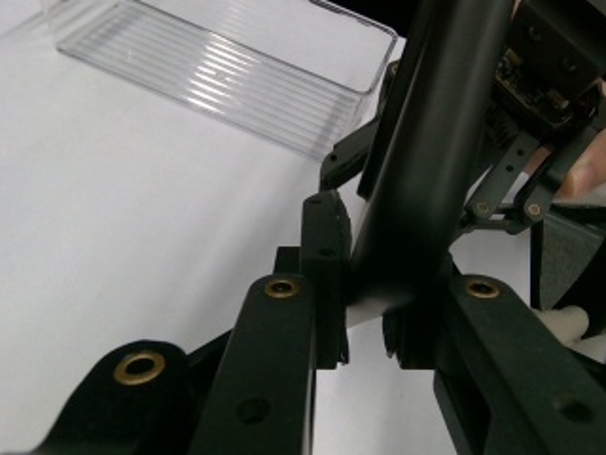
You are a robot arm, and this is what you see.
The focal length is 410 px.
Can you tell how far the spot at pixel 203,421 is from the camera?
About 50 mm

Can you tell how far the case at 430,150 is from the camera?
About 67 mm

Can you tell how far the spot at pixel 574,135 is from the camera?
About 177 mm

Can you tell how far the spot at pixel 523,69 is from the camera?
About 183 mm

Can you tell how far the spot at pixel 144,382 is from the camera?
About 59 mm

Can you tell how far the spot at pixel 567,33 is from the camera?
About 153 mm

